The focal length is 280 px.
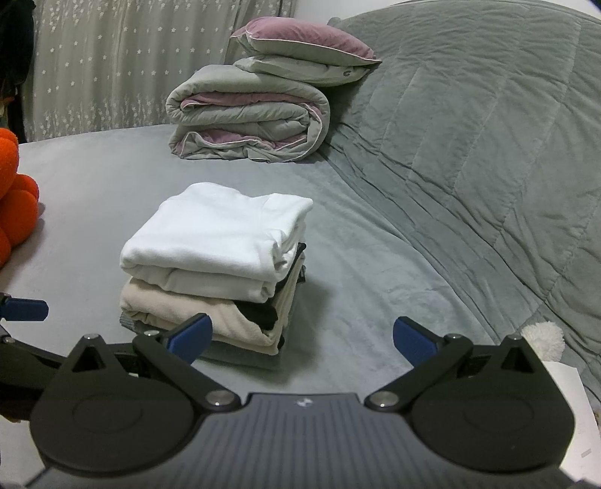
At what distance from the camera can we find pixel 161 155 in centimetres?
72.4

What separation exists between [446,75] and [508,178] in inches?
12.05

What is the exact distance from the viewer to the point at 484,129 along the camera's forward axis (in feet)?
1.442

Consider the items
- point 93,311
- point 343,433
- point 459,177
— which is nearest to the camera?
point 343,433

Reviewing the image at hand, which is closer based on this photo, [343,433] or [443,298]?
[343,433]

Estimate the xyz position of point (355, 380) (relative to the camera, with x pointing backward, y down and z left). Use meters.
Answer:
(-0.261, 0.134, -0.052)

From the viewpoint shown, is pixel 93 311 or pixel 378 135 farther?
pixel 378 135

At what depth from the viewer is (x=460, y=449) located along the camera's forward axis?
0.121ft

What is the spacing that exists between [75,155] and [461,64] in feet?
3.797

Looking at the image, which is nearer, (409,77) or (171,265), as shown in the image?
(171,265)

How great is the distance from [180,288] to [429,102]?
65.4cm

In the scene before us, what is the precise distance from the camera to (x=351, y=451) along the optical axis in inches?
1.65

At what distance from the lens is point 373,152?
2.305 feet

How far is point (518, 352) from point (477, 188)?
19.40 inches

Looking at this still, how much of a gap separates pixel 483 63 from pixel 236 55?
1.774 m

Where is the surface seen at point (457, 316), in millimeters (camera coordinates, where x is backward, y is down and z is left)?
(-348, 94, -217)

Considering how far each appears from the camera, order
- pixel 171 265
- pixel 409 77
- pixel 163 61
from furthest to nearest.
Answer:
pixel 163 61
pixel 409 77
pixel 171 265

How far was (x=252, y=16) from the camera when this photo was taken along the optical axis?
59.07 inches

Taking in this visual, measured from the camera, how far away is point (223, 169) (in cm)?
67.9

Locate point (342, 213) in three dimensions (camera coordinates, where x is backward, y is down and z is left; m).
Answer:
(-0.548, -0.071, -0.076)

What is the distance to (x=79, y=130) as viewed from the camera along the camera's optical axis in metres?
1.306

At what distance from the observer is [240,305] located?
0.648ft

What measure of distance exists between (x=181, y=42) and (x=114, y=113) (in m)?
0.633
